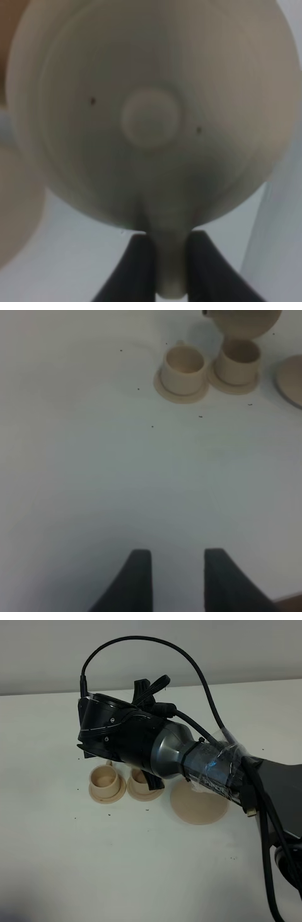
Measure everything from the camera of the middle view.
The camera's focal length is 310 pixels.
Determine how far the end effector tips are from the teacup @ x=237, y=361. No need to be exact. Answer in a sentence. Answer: The straight-line distance between the gripper tips and the teacup @ x=237, y=361 is 16 in.
